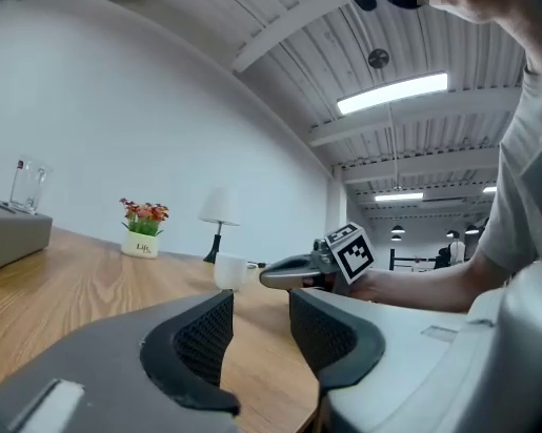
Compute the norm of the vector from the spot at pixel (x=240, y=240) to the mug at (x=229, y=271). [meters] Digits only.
1.25
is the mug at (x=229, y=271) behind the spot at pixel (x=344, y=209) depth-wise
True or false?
false
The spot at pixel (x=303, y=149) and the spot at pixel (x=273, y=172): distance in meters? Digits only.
0.98
